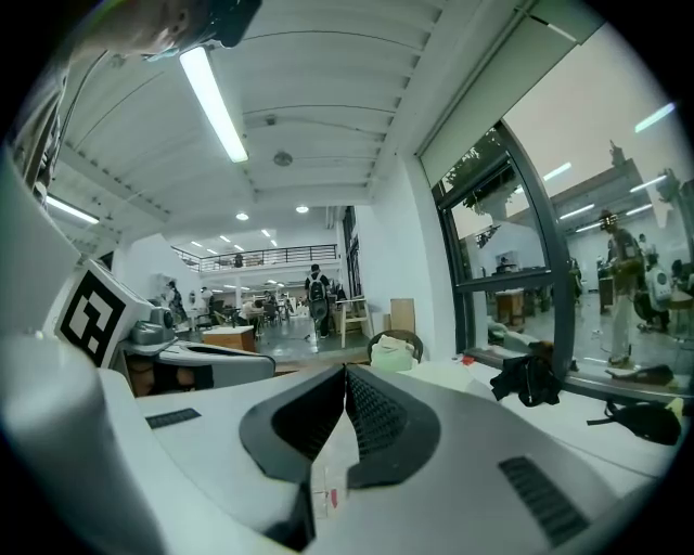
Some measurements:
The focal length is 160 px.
(1) Tell me how far it is between the spot at pixel (269,252) and the spot at pixel (461,237). [cm] Tell me briefly.
Solution: I'd say 563 centimetres.
(2) Give me the range from the camera to the spot at pixel (269,252). [cm] Tell me briefly.
Solution: 539 centimetres, roughly.
(3) Which of the spot at pixel (372,213) and the spot at pixel (461,237) is at the greater distance from the camera? Tell me briefly.
Solution: the spot at pixel (372,213)
(4) What's the z-distance of the spot at pixel (328,166) from the camera (cm)? Tell me briefly.
Solution: 199 centimetres from the camera.
(5) Looking at this photo, what's the depth of the spot at pixel (324,153) (cm)? Tell me briefly.
Solution: Around 174 centimetres.
(6) distance from camera to the spot at pixel (473,203) (cm)? Tell me briefly.
Solution: 109 centimetres, roughly.
(7) What distance is the spot at pixel (460,341) from the camera at (cm)? Tell me briefly.
Solution: The spot at pixel (460,341) sits about 134 centimetres away.
